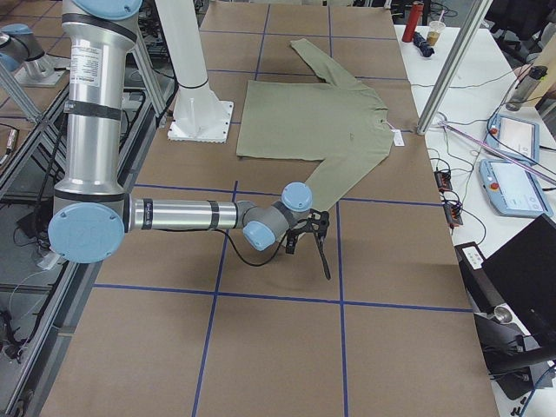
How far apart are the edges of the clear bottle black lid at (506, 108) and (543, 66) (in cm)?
22.7
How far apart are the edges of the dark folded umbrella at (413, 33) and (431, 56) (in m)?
0.231
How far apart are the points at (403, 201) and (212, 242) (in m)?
0.734
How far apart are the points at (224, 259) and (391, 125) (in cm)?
97.7
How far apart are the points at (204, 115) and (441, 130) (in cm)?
116.2
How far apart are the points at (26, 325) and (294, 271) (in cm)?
154.1
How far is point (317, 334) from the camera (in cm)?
95.4
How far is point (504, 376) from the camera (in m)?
0.960
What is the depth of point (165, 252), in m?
1.103
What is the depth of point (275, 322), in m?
0.971
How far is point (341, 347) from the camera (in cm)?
93.3
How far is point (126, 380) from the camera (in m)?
0.882
